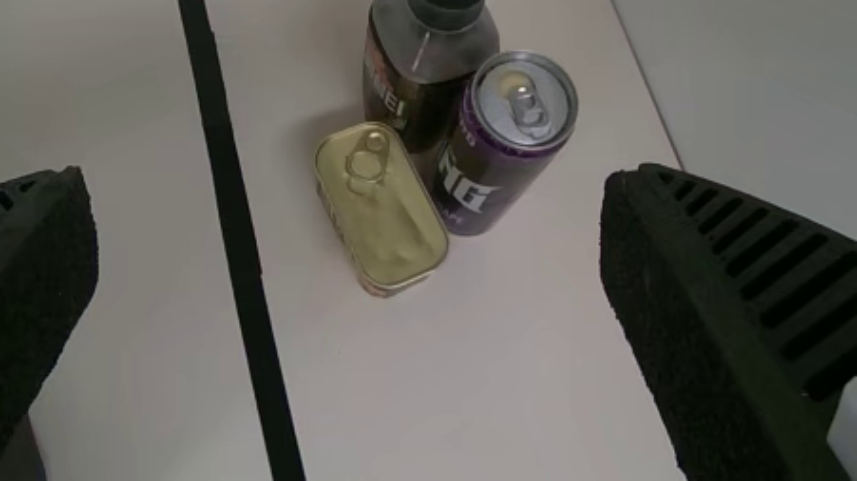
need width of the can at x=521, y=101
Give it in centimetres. approximately 5 centimetres
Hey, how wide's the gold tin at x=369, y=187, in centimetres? approximately 6 centimetres
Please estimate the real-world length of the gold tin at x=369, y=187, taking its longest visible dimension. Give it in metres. approximately 0.10 metres
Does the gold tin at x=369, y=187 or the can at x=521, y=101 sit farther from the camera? the gold tin
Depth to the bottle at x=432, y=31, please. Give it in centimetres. approximately 39 centimetres
